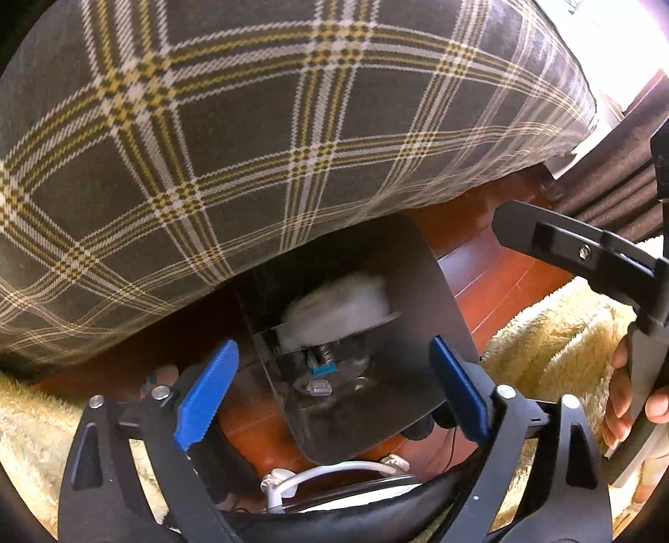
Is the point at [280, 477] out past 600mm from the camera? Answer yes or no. No
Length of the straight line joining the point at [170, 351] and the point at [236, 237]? Roughly 351mm
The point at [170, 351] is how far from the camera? Roughly 320mm
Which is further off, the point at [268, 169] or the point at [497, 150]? The point at [497, 150]
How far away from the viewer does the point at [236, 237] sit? Roughly 81mm
